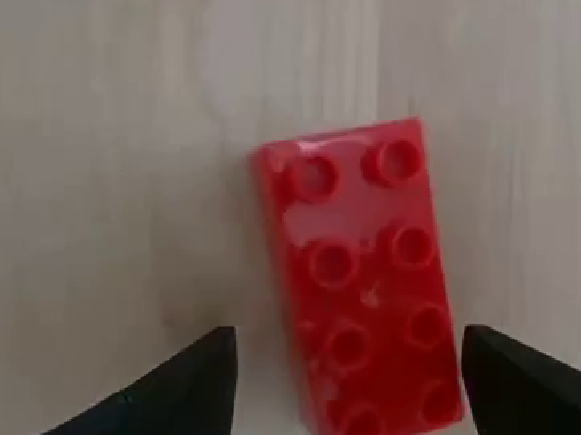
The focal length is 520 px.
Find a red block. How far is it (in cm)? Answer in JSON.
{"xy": [339, 180], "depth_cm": 9.1}
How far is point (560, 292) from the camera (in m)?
0.124
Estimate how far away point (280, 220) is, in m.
0.091
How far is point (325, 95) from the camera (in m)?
0.107
